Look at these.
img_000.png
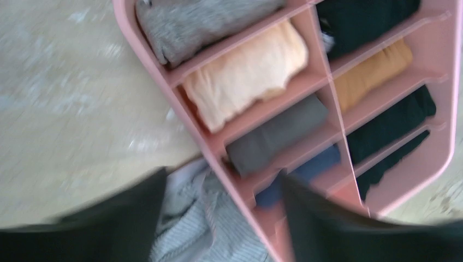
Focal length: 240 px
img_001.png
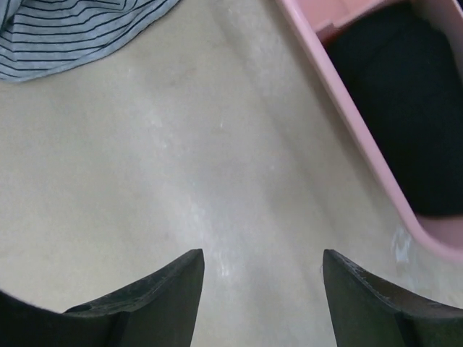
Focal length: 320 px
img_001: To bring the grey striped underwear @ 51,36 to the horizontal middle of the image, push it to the right.
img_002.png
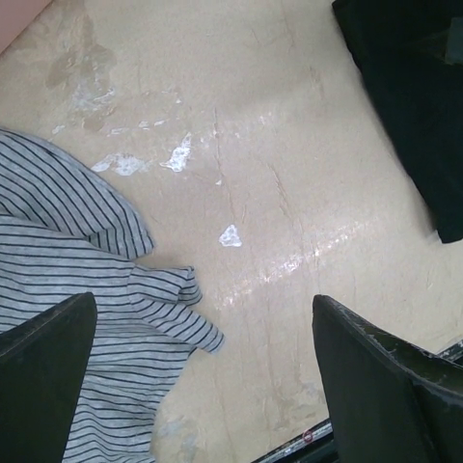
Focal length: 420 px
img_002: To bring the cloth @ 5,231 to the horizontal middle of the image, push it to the right.
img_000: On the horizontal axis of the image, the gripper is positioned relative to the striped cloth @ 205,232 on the right.
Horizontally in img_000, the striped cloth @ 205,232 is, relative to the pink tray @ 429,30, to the left.
